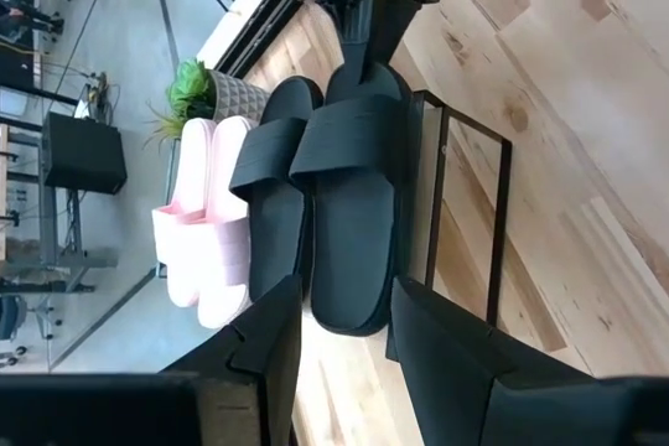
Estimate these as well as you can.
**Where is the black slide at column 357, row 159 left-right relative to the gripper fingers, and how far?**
Roughly 1.7 cm to the right for the black slide at column 357, row 159.

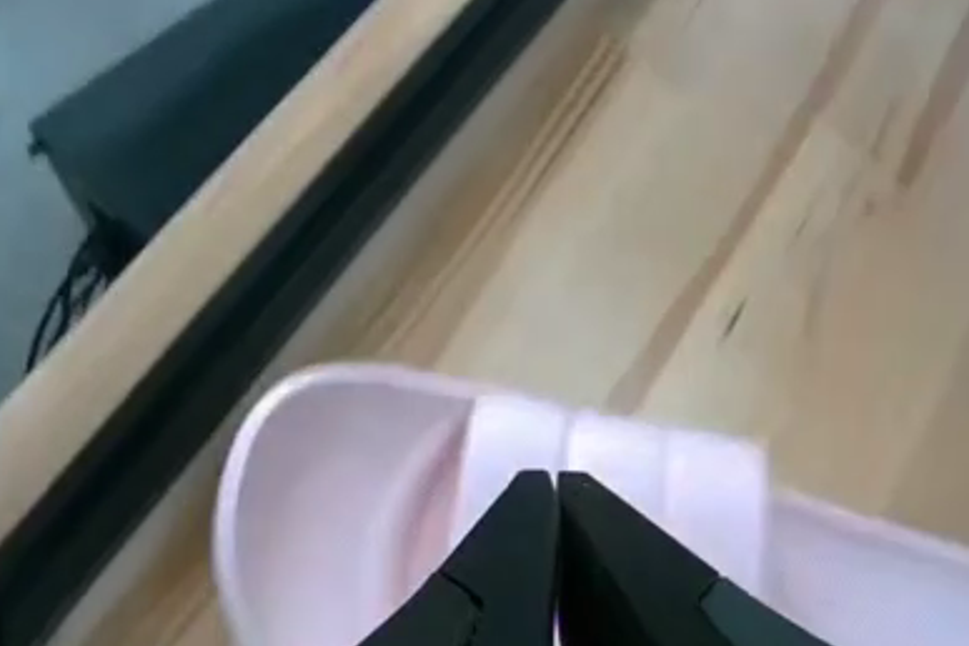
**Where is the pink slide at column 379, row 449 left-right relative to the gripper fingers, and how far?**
Roughly 3.9 cm to the left for the pink slide at column 379, row 449.

